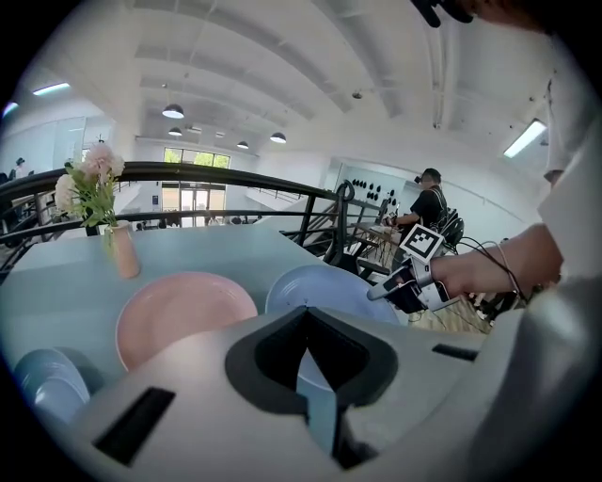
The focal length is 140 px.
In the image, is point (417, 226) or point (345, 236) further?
point (345, 236)

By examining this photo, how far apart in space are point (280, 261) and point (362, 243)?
119.3 centimetres

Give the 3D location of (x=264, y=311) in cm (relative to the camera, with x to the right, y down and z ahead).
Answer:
(-8.6, 16.4, 28.9)

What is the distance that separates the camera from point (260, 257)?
1.581ft

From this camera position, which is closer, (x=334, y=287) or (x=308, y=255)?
(x=334, y=287)

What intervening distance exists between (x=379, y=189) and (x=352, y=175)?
4.257 feet

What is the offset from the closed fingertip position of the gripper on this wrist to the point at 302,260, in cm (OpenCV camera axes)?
(-1.3, 3.5, 43.2)

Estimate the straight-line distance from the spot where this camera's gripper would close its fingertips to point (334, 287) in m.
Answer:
0.230

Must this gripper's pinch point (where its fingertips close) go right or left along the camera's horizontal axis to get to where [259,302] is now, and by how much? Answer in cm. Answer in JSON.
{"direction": "left", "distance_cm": 11.1}

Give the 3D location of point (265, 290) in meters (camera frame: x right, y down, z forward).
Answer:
(-0.098, 0.138, 0.348)

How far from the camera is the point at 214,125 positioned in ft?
13.486

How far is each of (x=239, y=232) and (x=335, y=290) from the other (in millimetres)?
496

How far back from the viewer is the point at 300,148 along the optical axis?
4929 mm

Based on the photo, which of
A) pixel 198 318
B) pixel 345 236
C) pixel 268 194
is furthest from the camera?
pixel 268 194

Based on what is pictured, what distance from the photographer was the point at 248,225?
2.410ft

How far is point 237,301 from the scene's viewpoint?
10.57 inches

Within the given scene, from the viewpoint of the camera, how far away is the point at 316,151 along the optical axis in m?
4.547

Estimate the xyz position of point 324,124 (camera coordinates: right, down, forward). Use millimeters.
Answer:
(737, -3904, 4130)

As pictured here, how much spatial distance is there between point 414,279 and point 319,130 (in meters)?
5.624

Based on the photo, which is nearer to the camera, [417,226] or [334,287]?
[417,226]

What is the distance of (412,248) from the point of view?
230mm

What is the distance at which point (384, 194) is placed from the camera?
4920 mm

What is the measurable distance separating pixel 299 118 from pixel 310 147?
126.1 centimetres

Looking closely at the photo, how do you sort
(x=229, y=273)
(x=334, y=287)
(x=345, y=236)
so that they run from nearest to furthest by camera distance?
(x=334, y=287), (x=229, y=273), (x=345, y=236)

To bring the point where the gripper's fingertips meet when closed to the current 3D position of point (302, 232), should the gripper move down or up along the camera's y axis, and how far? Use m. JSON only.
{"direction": "up", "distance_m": 0.103}

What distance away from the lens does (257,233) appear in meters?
0.657

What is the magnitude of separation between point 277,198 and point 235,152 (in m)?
3.099
